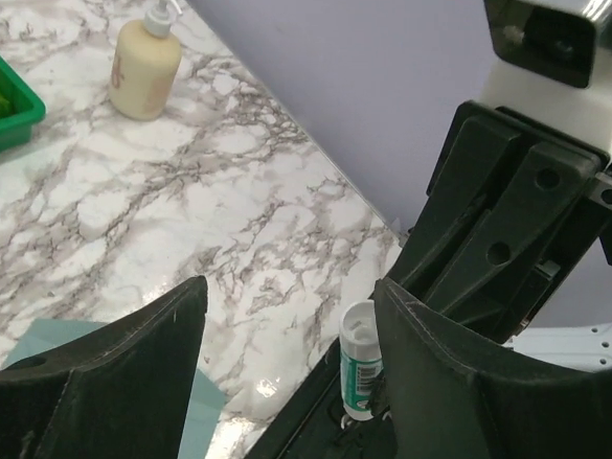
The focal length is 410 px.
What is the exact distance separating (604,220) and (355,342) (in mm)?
116

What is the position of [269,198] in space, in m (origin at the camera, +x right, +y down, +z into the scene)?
(-0.058, -0.049, 0.648)

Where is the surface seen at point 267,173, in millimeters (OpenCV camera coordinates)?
(-63, -92, 671)

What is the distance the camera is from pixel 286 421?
49.7 centimetres

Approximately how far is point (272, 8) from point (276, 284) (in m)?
0.497

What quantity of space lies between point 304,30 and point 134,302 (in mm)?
536

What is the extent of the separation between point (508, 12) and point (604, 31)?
31 millimetres

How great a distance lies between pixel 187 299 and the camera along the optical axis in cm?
12.1

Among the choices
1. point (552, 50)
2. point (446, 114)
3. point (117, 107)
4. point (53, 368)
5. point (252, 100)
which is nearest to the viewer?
point (53, 368)

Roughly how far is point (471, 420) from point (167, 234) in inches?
20.29

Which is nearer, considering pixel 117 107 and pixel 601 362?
pixel 601 362

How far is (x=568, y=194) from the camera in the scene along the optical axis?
14.6cm

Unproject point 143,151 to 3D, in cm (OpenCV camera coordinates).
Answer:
(-22.6, -10.9, 57.2)

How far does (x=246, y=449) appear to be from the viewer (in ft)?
1.506

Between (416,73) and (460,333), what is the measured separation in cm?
63.5

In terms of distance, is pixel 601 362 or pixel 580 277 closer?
pixel 601 362

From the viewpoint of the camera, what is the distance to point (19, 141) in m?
0.479

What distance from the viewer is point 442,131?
671 millimetres

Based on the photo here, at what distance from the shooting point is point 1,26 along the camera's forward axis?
0.548 m

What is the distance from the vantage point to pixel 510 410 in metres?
0.049

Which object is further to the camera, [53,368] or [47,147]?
[47,147]

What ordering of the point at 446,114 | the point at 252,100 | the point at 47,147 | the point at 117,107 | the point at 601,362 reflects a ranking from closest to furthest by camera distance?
the point at 601,362 → the point at 47,147 → the point at 117,107 → the point at 446,114 → the point at 252,100

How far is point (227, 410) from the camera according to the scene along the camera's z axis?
469 millimetres
